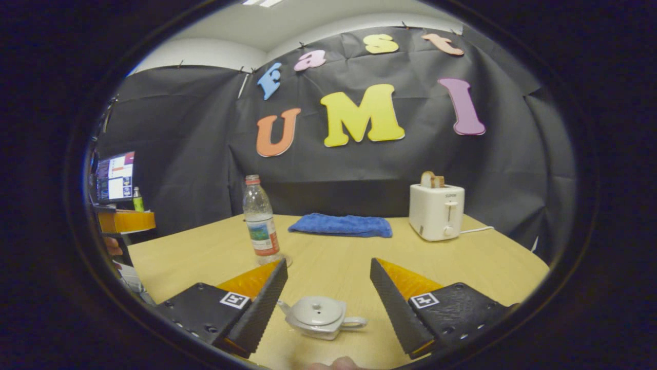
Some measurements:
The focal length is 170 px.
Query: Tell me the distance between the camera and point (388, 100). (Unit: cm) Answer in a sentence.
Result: Point (388, 100) has a depth from the camera of 57.5 cm.
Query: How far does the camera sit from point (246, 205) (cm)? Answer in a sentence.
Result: Point (246, 205) is at a depth of 29.1 cm.
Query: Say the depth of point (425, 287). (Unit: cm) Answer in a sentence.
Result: In this image, the depth of point (425, 287) is roughly 7.8 cm.
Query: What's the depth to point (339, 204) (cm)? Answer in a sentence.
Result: The distance between the camera and point (339, 204) comes out to 72.3 cm.
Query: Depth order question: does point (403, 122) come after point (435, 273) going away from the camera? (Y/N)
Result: Y.
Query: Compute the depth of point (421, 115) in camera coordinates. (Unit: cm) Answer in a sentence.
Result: Point (421, 115) has a depth from the camera of 52.0 cm.
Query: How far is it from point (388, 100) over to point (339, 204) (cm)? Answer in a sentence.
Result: Point (339, 204) lies at a distance from point (388, 100) of about 56.8 cm.
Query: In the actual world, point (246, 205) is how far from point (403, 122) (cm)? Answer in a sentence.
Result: Between point (246, 205) and point (403, 122), the distance is 63.3 cm.
